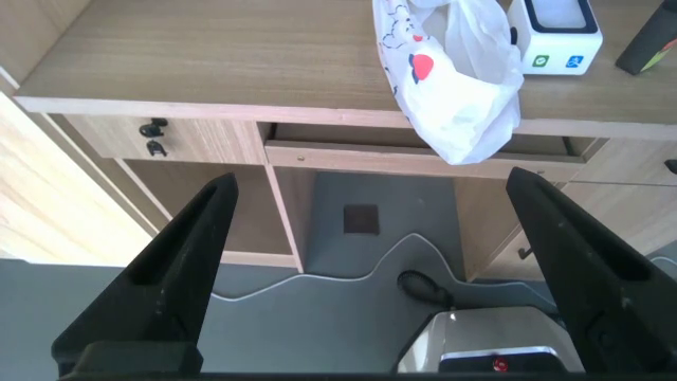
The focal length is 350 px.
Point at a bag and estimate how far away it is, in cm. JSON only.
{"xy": [455, 86], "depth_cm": 33.1}
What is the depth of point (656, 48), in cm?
45.2
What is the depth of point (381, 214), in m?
1.16
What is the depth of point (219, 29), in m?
0.54
